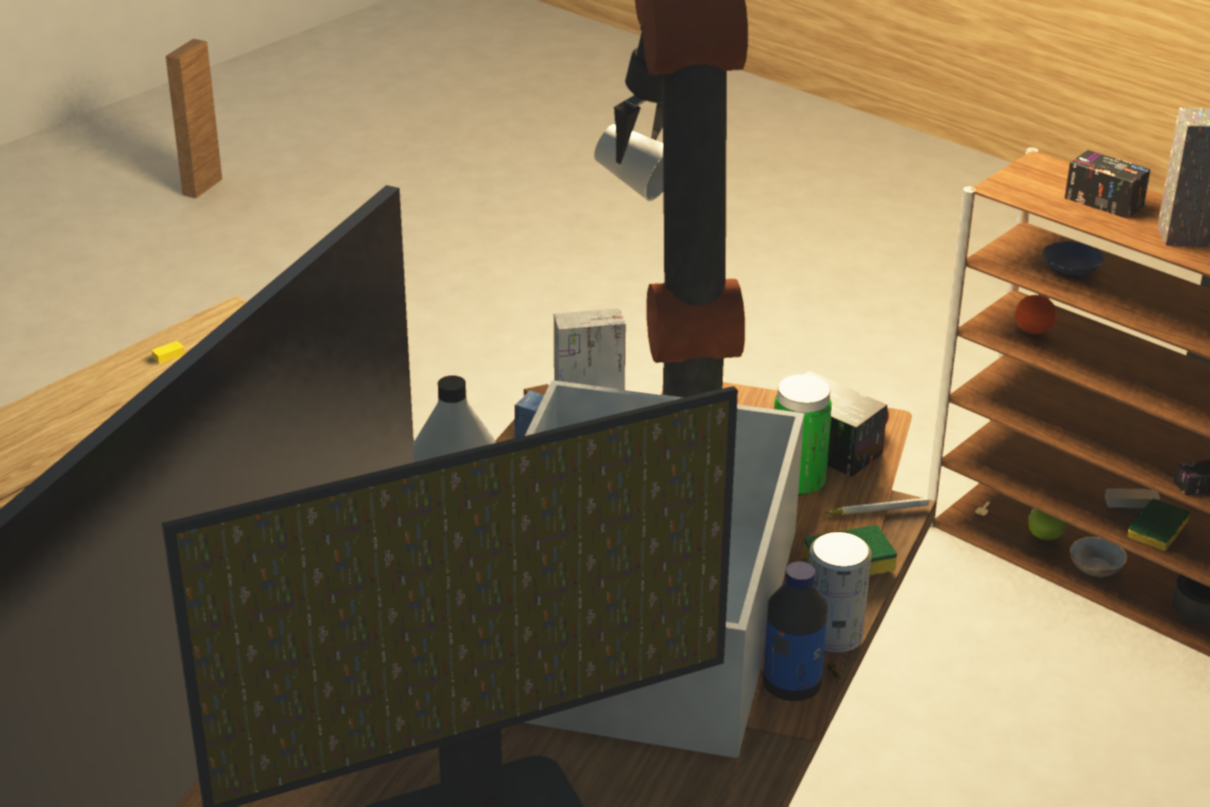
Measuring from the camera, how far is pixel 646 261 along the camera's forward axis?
4754 millimetres

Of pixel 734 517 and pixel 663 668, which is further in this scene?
pixel 734 517

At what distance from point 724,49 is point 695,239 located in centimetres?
23.1

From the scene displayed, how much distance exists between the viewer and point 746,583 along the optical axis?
7.400ft

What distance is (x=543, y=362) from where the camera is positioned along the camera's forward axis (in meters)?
4.361

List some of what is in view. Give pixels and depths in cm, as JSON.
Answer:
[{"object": "pen", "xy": [880, 506], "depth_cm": 237.5}, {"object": "can", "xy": [842, 587], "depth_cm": 210.2}]

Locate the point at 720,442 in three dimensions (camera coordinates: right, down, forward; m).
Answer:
(0.105, 0.036, 1.777)

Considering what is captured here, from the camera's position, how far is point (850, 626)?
2.136 metres

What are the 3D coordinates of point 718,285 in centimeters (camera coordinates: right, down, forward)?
(13.8, -14.2, 236.1)

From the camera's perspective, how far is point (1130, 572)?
373.0 centimetres

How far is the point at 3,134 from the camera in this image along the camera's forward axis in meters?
5.262

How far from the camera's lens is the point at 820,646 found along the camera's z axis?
2064 millimetres

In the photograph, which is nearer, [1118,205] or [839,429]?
[839,429]

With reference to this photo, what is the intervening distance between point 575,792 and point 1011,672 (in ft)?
5.598

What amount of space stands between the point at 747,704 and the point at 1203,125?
159.2 cm

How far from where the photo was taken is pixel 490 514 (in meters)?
1.708

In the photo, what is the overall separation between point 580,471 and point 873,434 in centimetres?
80.2

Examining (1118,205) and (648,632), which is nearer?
(648,632)
